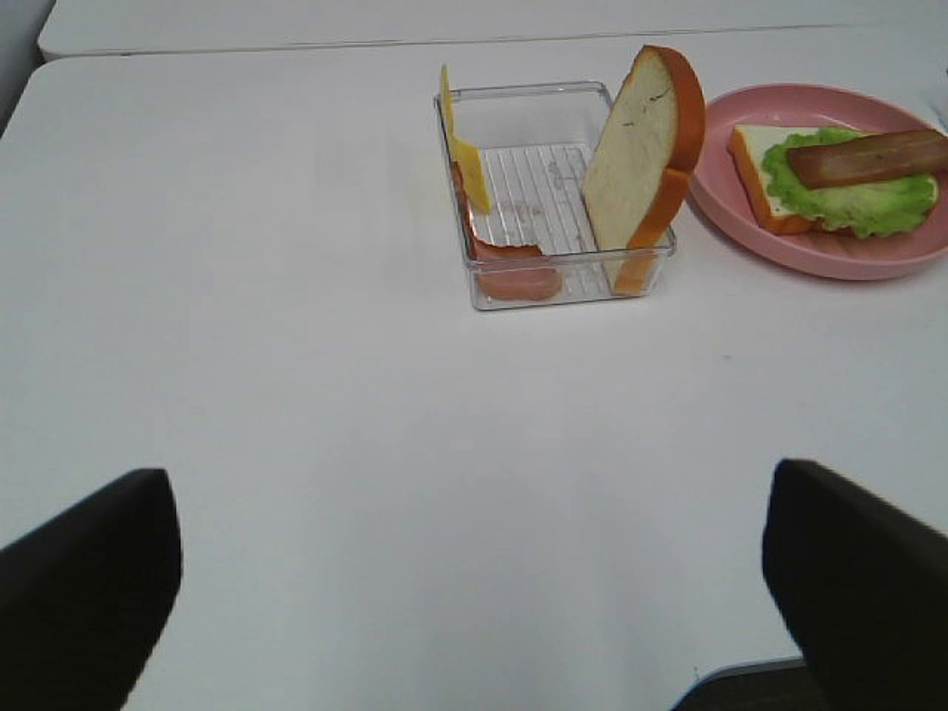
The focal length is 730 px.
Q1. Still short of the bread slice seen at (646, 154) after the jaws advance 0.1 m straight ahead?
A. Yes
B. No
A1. A

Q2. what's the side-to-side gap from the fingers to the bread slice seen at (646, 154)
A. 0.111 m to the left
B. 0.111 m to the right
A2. B

